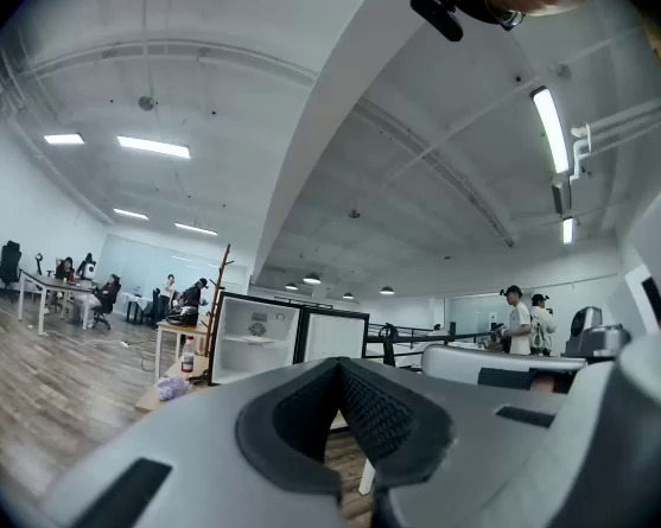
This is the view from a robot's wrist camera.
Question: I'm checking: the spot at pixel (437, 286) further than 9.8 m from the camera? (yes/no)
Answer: No

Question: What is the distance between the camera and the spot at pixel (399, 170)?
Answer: Close to 2.60 m.

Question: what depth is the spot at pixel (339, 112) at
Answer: It's 0.77 m away.

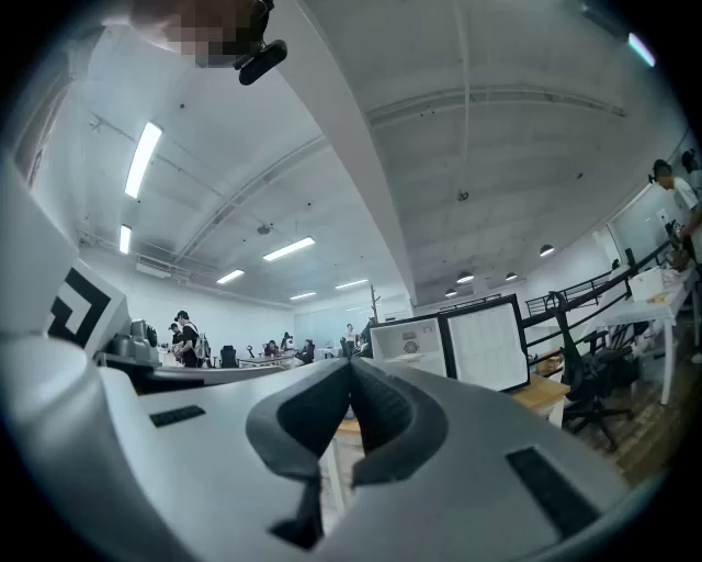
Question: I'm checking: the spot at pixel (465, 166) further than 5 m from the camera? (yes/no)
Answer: No

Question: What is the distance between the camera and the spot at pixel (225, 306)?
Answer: Close to 4.71 m.

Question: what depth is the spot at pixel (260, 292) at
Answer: It's 5.60 m away.

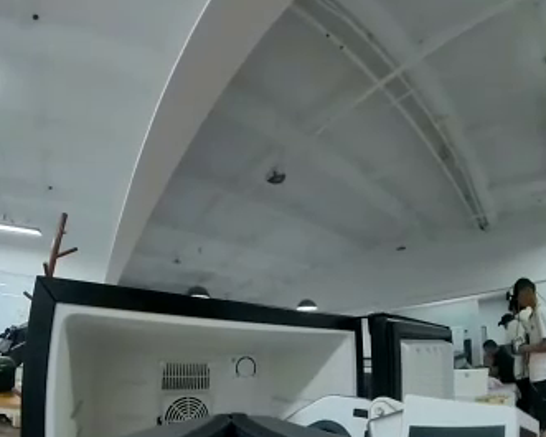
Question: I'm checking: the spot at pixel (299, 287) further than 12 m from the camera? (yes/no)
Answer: No

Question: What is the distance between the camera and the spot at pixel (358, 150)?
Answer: Close to 3.21 m.

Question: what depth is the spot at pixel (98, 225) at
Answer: It's 4.06 m away.

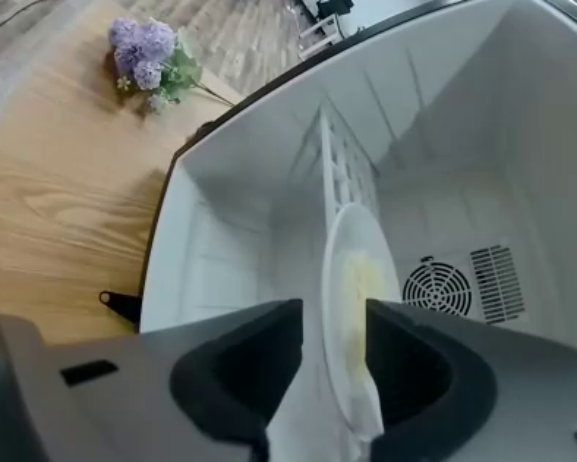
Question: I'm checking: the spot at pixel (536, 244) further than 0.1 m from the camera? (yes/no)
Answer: Yes

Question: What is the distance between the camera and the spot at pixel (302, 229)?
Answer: Close to 0.35 m.

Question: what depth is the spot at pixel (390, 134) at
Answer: It's 0.21 m away.

